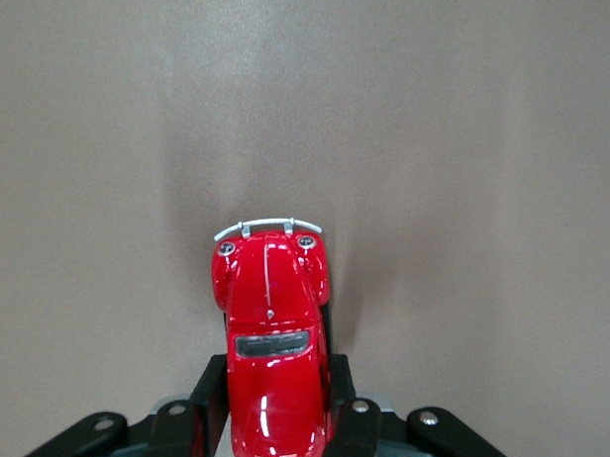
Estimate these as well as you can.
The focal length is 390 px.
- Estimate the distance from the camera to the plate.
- Plate not visible.
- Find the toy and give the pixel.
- 271,316
